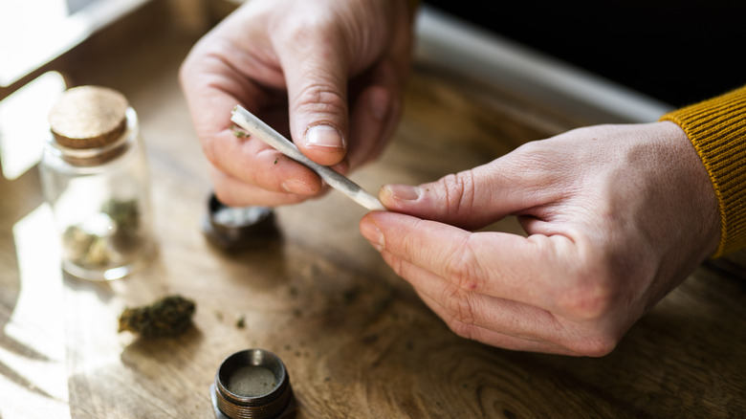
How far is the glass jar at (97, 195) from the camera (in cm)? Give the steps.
Edge pixels: (78, 87), (114, 280)
Physical size ≈ 8.7 cm
Size in the image = √((114 − 78)² + (280 − 87)²) = 196 px
Focal length ≈ 1030 px
Depth = focal length × physical size / size in the image = 1030 × 8.7 / 196 = 45.7 cm
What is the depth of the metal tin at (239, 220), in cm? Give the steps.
Edge pixels: (201, 221), (275, 221)
Physical size ≈ 3.4 cm
Size in the image = 275 − 201 = 74 px
Depth = focal length × physical size / size in the image = 1030 × 3.4 / 74 = 47.3 cm
